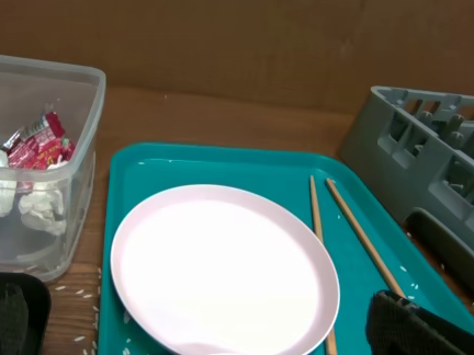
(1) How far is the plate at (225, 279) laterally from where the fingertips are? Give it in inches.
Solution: Right 0.9 in
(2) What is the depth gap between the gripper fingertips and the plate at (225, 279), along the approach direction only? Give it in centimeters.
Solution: 15.9 cm
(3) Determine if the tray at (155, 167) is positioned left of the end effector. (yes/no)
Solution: Yes
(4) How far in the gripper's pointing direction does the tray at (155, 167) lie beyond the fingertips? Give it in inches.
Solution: 12.1 in
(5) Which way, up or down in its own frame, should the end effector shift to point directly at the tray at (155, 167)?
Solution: Down
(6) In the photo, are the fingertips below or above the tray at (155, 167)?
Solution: Below
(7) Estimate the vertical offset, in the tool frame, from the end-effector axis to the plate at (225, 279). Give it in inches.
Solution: Down 5.3 in
